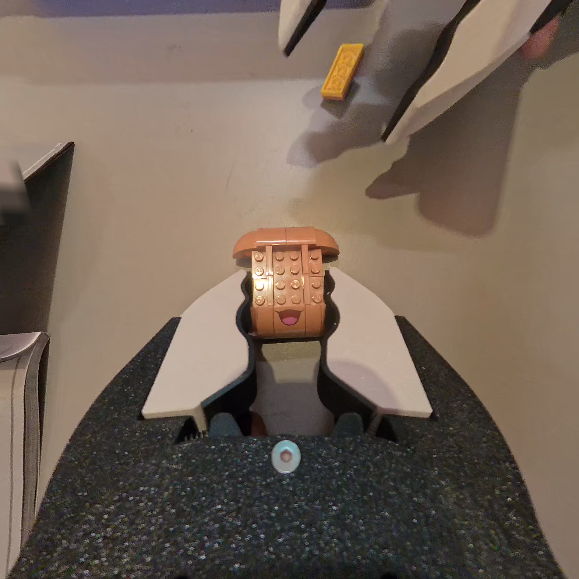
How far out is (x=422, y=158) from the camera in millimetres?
161

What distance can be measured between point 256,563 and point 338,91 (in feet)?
0.699

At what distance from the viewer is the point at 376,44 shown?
0.579 feet

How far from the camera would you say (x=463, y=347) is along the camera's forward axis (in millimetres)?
140

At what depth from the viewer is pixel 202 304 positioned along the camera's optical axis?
0.098 metres

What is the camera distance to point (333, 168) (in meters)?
0.162

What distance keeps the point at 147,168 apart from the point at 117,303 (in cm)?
9.2

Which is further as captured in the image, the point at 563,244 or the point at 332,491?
the point at 563,244

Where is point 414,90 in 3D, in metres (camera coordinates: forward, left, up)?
(0.105, -0.053, 0.086)

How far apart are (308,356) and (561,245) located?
16.6cm

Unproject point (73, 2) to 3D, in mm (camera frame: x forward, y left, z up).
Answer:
(191, 169, 226)

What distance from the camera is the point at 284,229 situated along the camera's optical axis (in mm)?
136

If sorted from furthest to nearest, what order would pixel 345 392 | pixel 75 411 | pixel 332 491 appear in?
pixel 75 411, pixel 345 392, pixel 332 491

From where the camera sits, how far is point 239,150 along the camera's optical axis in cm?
16.6

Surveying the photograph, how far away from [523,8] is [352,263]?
0.370 ft

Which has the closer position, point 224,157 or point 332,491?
point 332,491

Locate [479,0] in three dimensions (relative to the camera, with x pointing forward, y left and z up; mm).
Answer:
(86, -67, 102)

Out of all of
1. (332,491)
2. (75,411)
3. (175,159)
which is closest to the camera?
(332,491)

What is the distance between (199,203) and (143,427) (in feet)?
0.451

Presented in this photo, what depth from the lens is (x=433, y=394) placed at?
66 mm

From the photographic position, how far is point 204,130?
0.169 m

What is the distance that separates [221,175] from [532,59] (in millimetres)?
230
